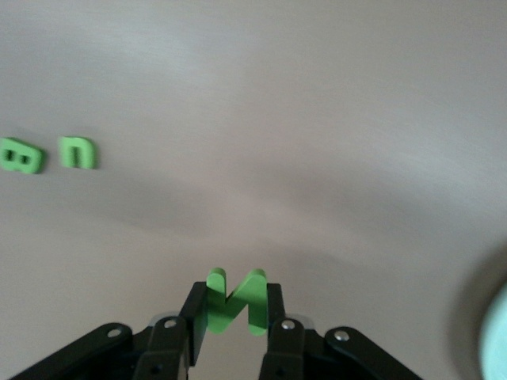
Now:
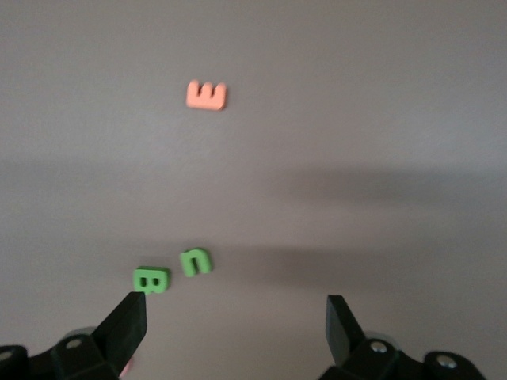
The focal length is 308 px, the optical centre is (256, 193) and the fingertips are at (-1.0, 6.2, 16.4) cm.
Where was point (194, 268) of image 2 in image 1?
[73, 159]
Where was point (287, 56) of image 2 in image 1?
out of view
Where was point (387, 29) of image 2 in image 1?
out of view
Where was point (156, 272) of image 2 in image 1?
[28, 149]
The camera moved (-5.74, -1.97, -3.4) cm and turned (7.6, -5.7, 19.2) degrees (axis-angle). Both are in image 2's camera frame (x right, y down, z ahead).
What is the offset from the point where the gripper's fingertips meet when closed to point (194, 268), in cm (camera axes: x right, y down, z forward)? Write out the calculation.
In image 1: (73, 159)
Lens distortion: small
With the camera's turn undone = (73, 159) rotated by (-7.6, 5.7, -19.2) degrees = (116, 254)
Shift in x = 116 - 194 = -78 px
Pixels from centre = 116 - 256 = -140 px
Depth = (focal length * move right - pixels from centre * move ahead) / shift = (308 * (-5.74) - (-140) * (-3.4)) / (-78) = (-1767.92 - 476) / (-78) = -2243.92 / (-78) = 28.8 cm
Right of the camera = (x - centre x) * depth / focal length = (194 - 256) * 28.8 / 308 = -5.8 cm
Down from the camera = (y - centre y) * depth / focal length = (268 - 193) * 28.8 / 308 = 7.0 cm
Offset = (right, down, depth) - fingertips = (-5.8, 7.0, 28.8) - (-1.0, 6.2, 16.4) = (-4.8, 0.8, 12.4) cm
Would closing now pinch that exact spot? no
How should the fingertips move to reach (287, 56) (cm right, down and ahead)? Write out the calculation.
In image 1: out of view, so can't triangulate
Depth by eye ~ 26.2 cm
Right of the camera = (x - centre x) * depth / focal length = (287 - 256) * 26.2 / 308 = 2.6 cm
Down from the camera = (y - centre y) * depth / focal length = (56 - 193) * 26.2 / 308 = -11.7 cm
Offset = (right, down, depth) - fingertips = (2.6, -11.7, 26.2) - (-1.0, 6.2, 16.4) = (3.6, -17.9, 9.8) cm
Would closing now pinch that exact spot? no
